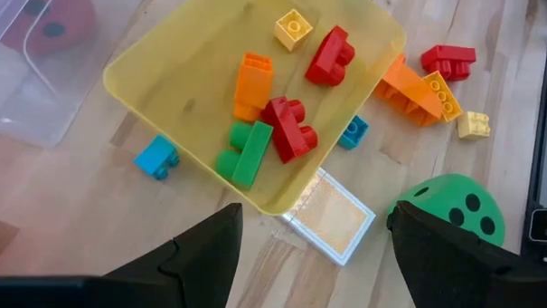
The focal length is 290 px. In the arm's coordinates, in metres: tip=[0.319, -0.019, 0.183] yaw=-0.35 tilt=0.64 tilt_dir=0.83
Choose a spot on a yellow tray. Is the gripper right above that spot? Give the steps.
Yellow tray: at (178, 87)
Spot straight below the gripper: (247, 225)
Gap right in the picture ~ -0.077 m
Gap up in the picture ~ 0.141 m
Picture right, in the arm's axes = (cos(yaw), sin(yaw)) = (cos(-0.35), sin(-0.35)) = (0.939, -0.343)
Picture up, in the arm's axes = (-sin(yaw), cos(yaw)) = (0.343, 0.939)
Move = gap right * picture right + gap up * picture up = -0.077 * (0.939, -0.343) + 0.141 * (0.343, 0.939) = (-0.024, 0.159) m
New position = tip + move = (0.319, -0.019) + (-0.024, 0.159) = (0.295, 0.140) m
Distance to move = sqrt((-0.024)**2 + 0.159**2) = 0.161 m
Lined up (within 0.02 m)? 0.161 >= 0.02, so no
